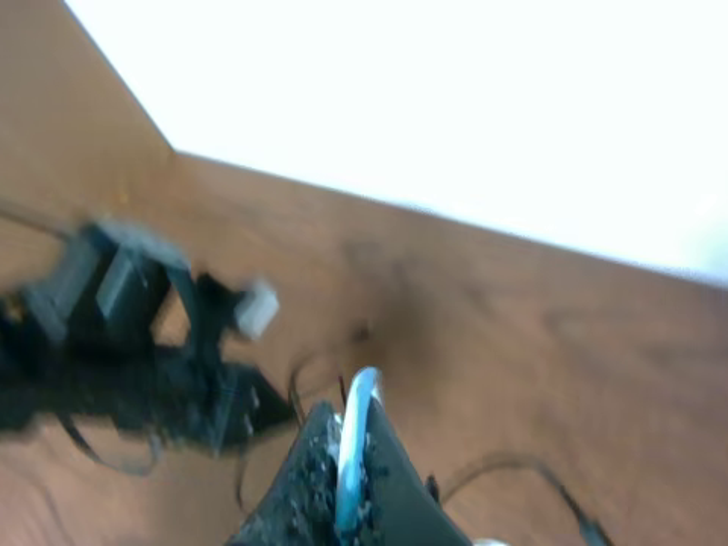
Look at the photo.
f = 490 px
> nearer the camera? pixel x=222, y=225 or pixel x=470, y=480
Pixel x=470, y=480 is closest.
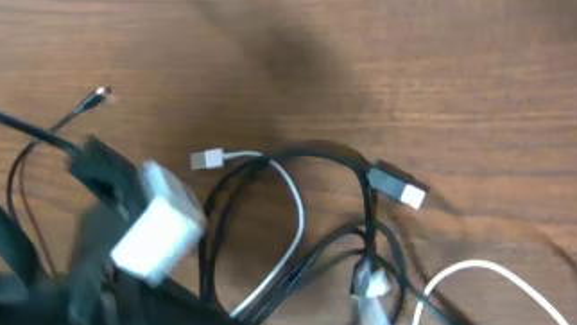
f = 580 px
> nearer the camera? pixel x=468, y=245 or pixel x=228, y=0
Pixel x=468, y=245 is closest.
